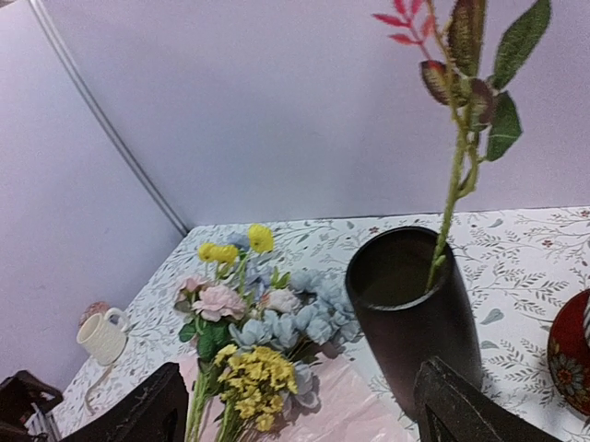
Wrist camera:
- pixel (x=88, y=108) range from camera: 725 mm.
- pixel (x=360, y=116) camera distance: 446 mm.
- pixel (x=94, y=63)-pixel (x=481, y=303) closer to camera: Pixel (x=481, y=303).
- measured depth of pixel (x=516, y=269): 342 mm.
